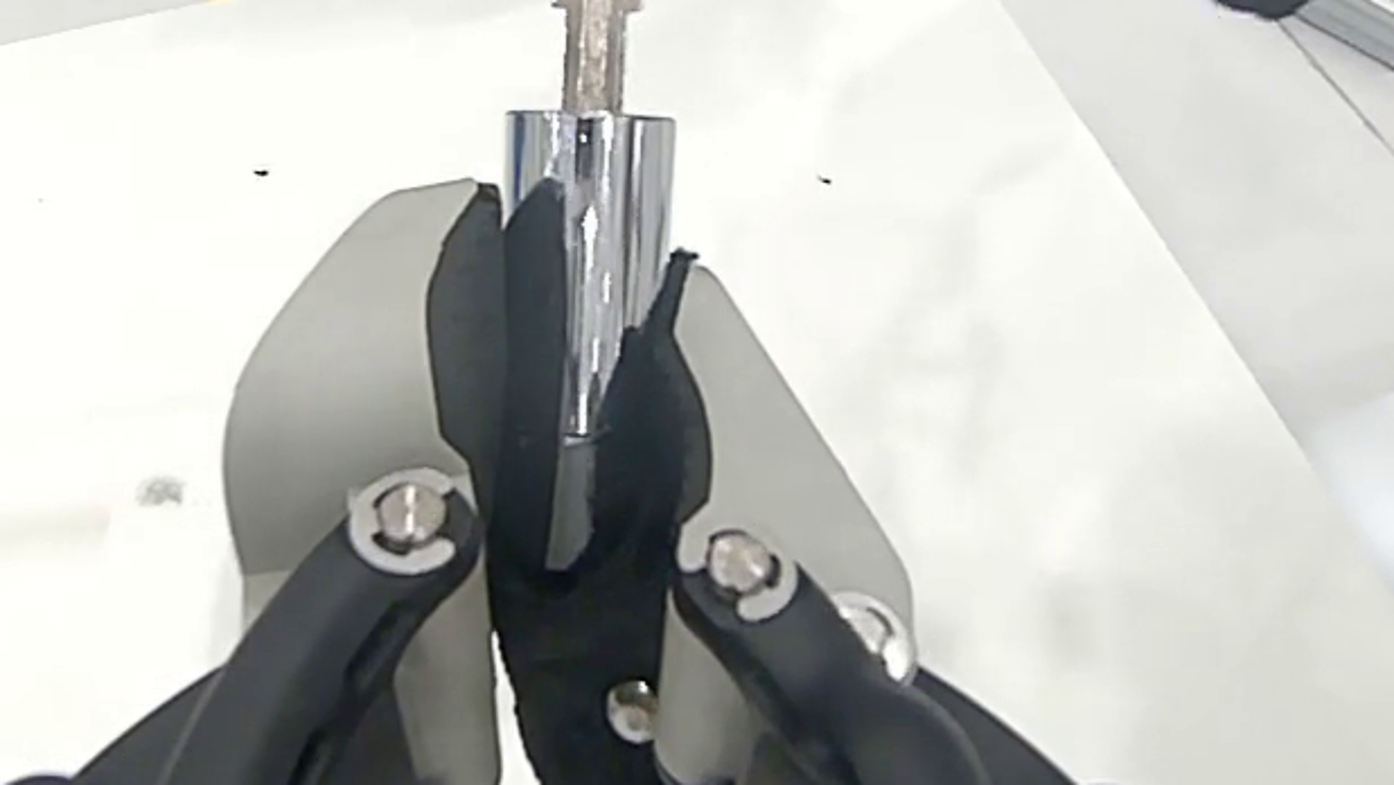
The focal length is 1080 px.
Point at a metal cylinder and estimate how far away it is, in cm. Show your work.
Location: (605, 168)
Edges: (573, 559), (592, 112)
Span in the image = √((592 - 573)² + (559 - 112)²) = 447 px
Actual span ≈ 4.7 cm
Distance from the camera = focal length × actual span / span in the image = 1080 × 4.7 / 447 = 11.4 cm
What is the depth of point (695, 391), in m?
0.104
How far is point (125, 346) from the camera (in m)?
0.446
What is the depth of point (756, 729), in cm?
8.2
